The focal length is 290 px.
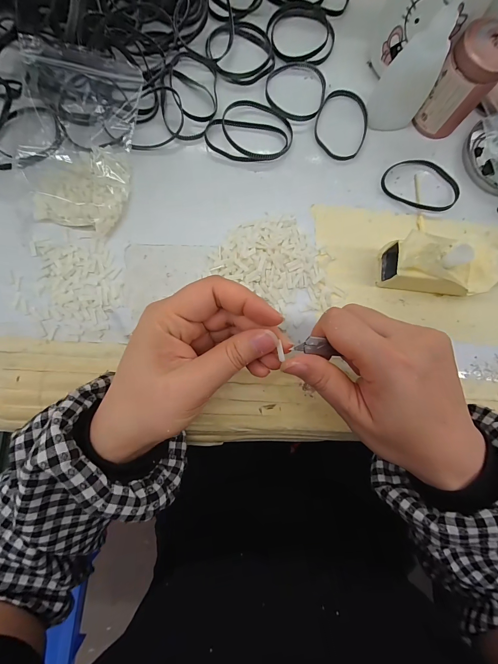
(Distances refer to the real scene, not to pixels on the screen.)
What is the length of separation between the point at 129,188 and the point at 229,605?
18.99 inches

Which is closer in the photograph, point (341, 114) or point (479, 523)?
point (479, 523)

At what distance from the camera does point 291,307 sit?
0.244m

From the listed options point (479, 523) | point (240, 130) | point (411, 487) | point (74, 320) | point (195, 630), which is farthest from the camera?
point (195, 630)

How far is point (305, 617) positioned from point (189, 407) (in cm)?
37.3

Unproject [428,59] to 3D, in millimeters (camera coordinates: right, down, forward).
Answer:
(135, -205, 216)

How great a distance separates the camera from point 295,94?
0.266m

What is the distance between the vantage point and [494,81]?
0.740 ft

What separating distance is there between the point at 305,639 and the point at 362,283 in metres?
0.415

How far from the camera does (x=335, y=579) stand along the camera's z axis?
0.362 meters

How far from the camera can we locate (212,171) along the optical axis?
0.255m

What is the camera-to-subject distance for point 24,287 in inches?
9.20

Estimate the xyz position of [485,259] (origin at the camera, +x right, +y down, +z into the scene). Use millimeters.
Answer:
(185, -56, 224)

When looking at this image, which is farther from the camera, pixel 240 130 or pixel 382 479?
pixel 240 130

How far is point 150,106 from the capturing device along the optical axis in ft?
0.844

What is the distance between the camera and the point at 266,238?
243 mm

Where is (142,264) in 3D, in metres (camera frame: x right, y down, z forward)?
(-0.090, -0.057, 0.243)

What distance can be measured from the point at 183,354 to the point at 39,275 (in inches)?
6.37

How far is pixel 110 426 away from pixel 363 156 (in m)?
0.304

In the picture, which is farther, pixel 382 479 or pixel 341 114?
pixel 341 114

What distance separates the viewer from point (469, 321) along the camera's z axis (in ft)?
0.824

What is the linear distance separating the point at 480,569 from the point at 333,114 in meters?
0.389

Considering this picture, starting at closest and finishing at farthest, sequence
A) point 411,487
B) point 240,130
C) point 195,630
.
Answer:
point 411,487, point 240,130, point 195,630
